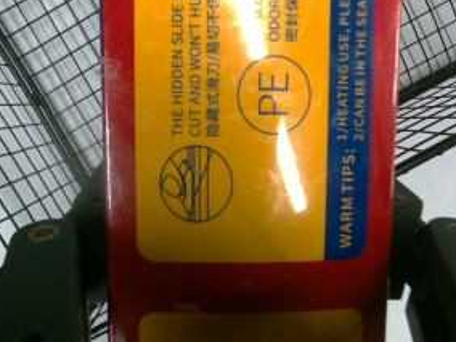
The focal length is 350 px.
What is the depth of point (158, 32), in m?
0.063
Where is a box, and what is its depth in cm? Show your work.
Position in the image: (252, 48)
Edge pixels: (106, 157), (392, 157)
Size in the image = 392 - 106 = 286 px
Actual size ≈ 5.5 cm
Depth = focal length × actual size / size in the image = 350 × 5.5 / 286 = 6.7 cm
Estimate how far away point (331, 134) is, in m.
0.065
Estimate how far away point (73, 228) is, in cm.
7.3
